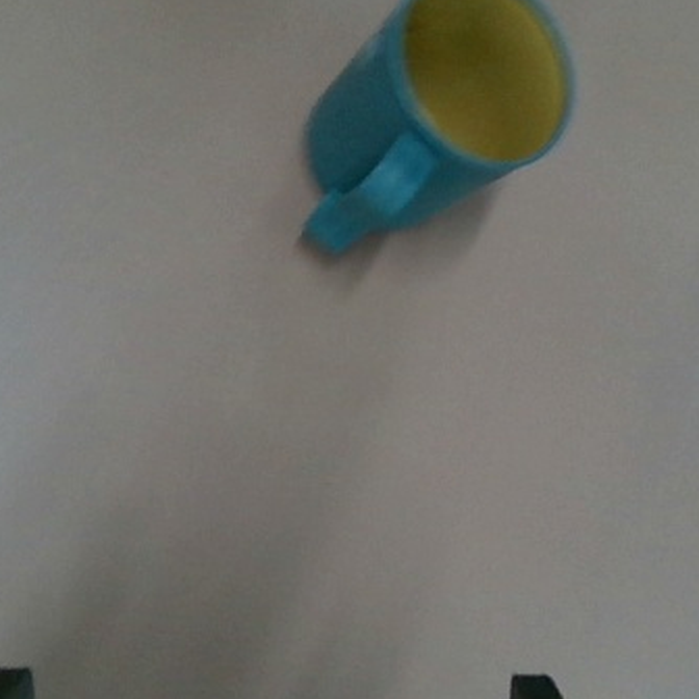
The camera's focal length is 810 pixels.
> Sideways bump of the cup with the gripper: trailing edge is left or right, camera view?
Left.
> Going from the bottom of the image toward the top, which do you get to later: the cup or the handle?
The cup.
> Which side of the cup do I put my fingers on to slide it farther from the gripper, right or left, in the camera view?
Left.
> If y increases upward from the bottom of the image, is the y of the cup minus the y of the handle positive or negative?
Positive.
